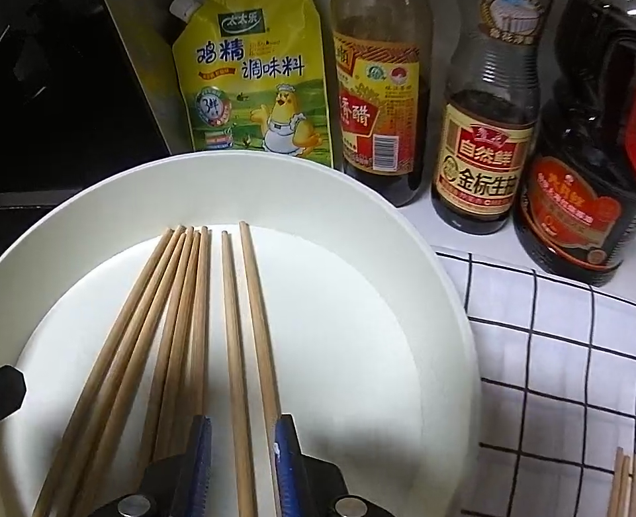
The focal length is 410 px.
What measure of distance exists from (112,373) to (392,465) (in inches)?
6.34

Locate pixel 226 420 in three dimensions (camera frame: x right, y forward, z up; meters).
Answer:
(-0.045, 0.191, -0.082)

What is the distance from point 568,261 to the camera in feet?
0.824

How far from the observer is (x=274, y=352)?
21.6cm

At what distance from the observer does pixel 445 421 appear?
0.510 feet

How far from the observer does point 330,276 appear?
24.6 cm

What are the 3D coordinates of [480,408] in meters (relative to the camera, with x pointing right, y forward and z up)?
(0.061, 0.134, -0.051)

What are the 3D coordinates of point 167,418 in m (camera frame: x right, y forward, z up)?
(-0.076, 0.187, -0.081)

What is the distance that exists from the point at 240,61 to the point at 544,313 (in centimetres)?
28.5

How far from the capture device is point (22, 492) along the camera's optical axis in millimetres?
158

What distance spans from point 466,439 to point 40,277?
0.271m

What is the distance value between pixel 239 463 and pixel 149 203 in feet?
0.589

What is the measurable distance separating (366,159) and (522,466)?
0.220 m

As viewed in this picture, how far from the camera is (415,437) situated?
0.180m

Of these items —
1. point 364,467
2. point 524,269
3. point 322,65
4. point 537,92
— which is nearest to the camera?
point 364,467

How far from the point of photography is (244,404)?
7.69 inches

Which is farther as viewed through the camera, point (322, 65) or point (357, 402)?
point (322, 65)

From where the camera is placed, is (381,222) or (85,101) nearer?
(381,222)

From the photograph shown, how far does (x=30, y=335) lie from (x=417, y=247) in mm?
256

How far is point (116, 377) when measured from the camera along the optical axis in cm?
20.3

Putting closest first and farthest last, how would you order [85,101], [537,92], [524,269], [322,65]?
[537,92] < [524,269] < [322,65] < [85,101]

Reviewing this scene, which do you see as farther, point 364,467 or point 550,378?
point 550,378

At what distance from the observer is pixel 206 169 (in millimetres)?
251
